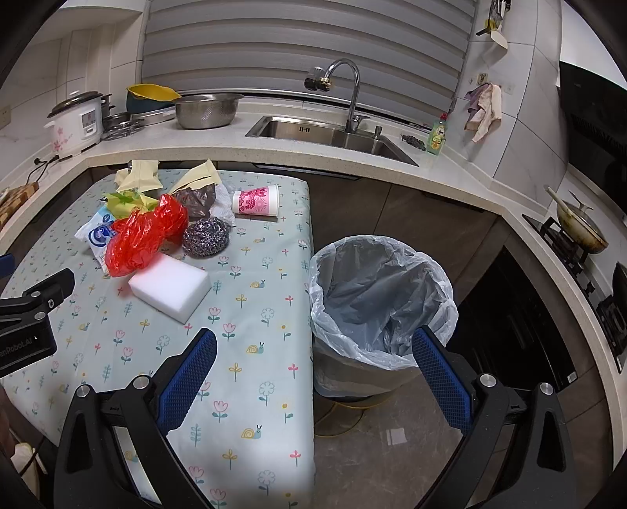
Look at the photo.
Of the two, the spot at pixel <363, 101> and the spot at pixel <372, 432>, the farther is the spot at pixel <363, 101>.
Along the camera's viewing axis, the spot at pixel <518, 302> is 63.9 cm out.
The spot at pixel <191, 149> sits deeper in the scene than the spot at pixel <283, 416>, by 33.3 cm.
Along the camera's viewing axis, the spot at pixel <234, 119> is 82.4 cm out.
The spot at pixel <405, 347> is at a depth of 46.3 cm.
